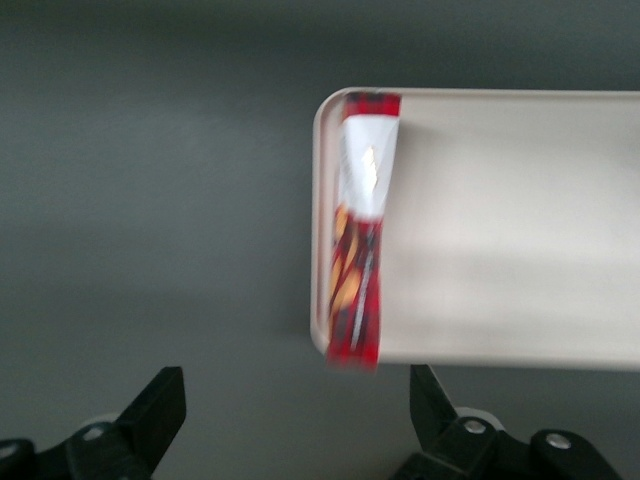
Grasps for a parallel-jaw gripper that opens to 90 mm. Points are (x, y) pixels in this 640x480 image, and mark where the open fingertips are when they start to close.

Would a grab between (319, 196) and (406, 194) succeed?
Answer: Yes

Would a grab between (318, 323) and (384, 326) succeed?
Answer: No

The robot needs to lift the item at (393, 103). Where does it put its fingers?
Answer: [[324, 227], [392, 232]]

